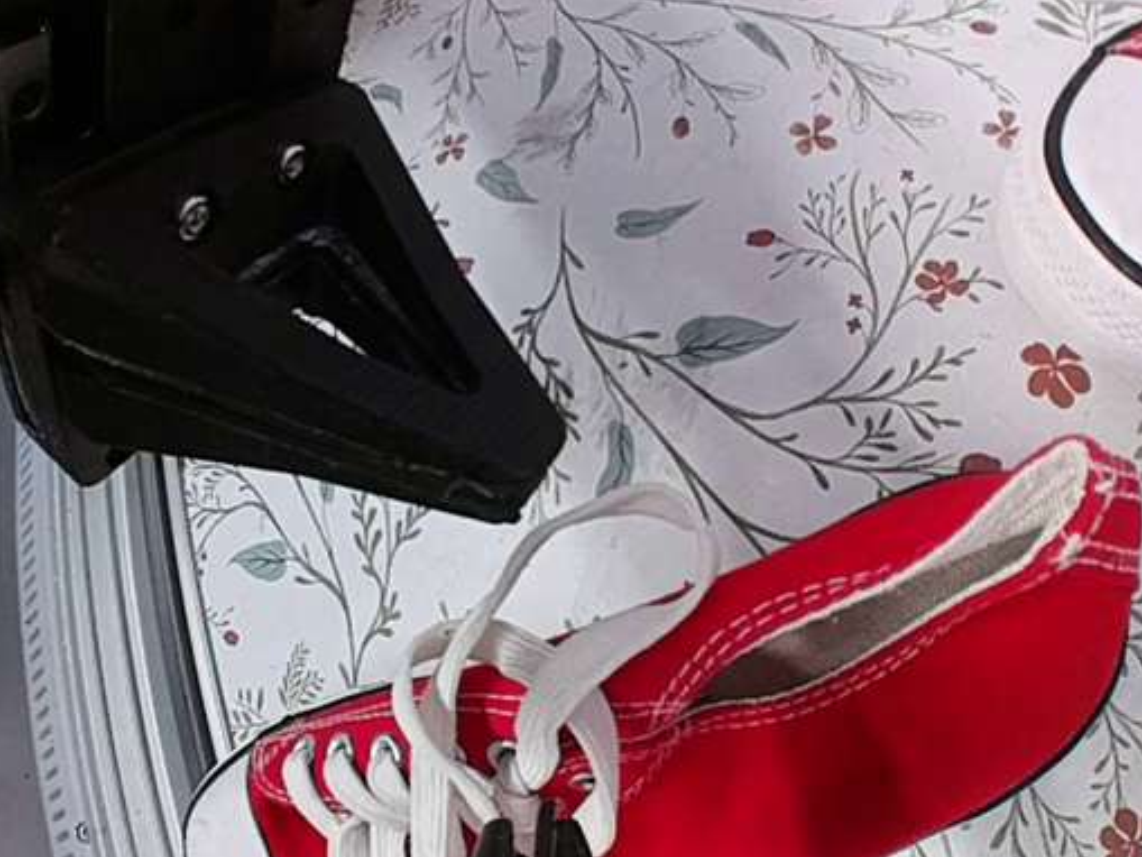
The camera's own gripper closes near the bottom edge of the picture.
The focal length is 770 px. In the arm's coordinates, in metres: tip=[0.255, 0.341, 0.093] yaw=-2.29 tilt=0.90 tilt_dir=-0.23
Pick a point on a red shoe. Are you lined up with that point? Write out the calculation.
Red shoe: pixel (748, 736)
Spot straight below the gripper: (667, 801)
Offset right in the picture ≈ 0.016 m
Offset up in the picture ≈ 0.012 m
Picture right, in the arm's axes = (cos(yaw), sin(yaw)) = (cos(-2.29), sin(-2.29)) = (-0.659, -0.752)
Picture up, in the arm's axes = (-sin(yaw), cos(yaw)) = (0.752, -0.659)
Move = offset right × picture right + offset up × picture up = 0.016 × (-0.659, -0.752) + 0.012 × (0.752, -0.659) = (-0.002, -0.020) m
Target = tip + move = (0.255, 0.341) + (-0.002, -0.020) = (0.253, 0.321) m
Distance to move = √((-0.002)² + (-0.020)²) = 0.02010 m
Lined up (within 0.02 m)? 0.02010 ≥ 0.02, so no
